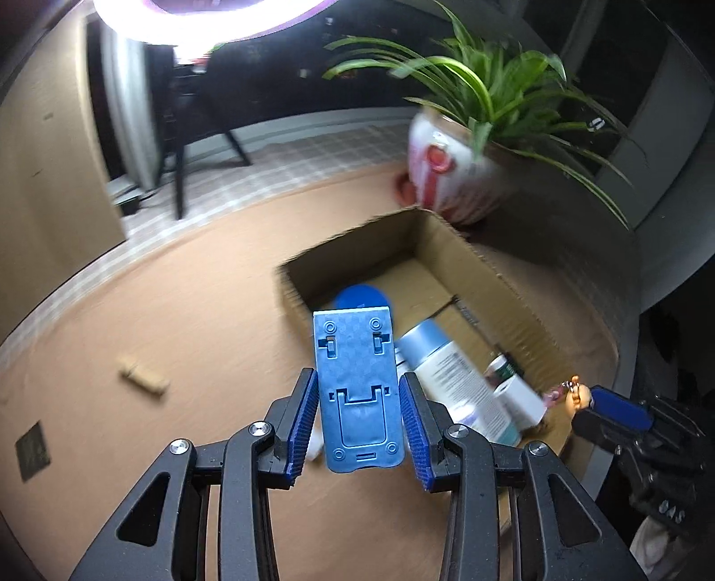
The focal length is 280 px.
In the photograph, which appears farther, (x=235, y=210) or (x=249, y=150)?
(x=249, y=150)

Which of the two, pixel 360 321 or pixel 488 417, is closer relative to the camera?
pixel 360 321

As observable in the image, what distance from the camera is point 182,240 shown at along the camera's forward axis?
26.8 cm

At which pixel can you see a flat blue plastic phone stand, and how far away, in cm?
[358,380], 11.9 cm

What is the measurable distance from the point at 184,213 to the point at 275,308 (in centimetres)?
19.8

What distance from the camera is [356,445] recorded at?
11.1 centimetres

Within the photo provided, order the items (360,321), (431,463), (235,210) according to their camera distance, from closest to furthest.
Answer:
(431,463), (360,321), (235,210)

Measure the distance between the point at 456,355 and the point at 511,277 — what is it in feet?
0.623

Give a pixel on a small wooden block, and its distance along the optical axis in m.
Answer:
[143,378], 0.177 m

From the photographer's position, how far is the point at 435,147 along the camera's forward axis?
9.82 inches

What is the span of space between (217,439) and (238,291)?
13.9 centimetres

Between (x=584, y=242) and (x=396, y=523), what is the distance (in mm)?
665

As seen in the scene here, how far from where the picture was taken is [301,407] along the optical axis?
9.4 centimetres

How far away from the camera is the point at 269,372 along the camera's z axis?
8.57 inches

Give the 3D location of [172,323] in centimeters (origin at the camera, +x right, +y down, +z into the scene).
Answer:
(-17.8, 1.8, 21.9)

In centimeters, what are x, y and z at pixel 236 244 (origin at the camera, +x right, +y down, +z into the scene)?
(-13.6, -6.7, 27.8)

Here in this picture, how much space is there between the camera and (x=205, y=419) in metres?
0.185

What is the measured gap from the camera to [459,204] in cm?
29.6

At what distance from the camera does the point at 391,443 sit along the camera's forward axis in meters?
0.112

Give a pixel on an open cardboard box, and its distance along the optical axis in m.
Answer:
(452, 250), 0.264 m
